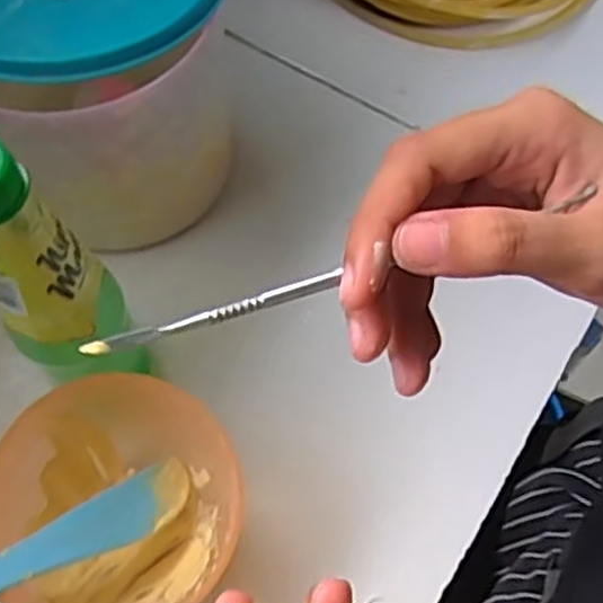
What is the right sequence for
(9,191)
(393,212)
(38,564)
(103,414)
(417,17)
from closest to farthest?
(393,212)
(9,191)
(38,564)
(103,414)
(417,17)

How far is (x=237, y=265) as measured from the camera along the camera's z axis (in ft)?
1.742

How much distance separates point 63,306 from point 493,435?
0.247 metres

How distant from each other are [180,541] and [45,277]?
0.172 m

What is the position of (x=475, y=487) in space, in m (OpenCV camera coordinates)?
(0.096, 0.103, 0.451)

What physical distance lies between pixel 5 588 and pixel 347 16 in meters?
0.457

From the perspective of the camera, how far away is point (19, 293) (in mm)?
334

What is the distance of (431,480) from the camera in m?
0.452

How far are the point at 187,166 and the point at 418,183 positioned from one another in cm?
27.7

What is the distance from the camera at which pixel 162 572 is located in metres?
0.419

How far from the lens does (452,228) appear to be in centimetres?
21.4

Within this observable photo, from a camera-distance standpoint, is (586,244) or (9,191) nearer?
(586,244)

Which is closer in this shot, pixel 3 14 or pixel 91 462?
pixel 3 14

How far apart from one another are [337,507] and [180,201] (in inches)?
7.97

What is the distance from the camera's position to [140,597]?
1.340ft

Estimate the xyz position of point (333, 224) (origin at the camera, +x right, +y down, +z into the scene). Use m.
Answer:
(0.021, -0.052, 0.537)

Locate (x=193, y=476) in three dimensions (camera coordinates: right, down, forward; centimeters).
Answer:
(-5.7, 9.2, 43.2)

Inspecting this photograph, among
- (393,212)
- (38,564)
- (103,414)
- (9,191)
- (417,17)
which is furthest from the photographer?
(417,17)

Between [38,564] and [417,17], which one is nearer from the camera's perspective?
[38,564]

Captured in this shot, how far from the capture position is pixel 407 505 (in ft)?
1.474

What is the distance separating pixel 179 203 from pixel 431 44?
0.776 ft

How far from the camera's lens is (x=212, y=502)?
42.4 centimetres

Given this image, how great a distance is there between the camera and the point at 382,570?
437mm
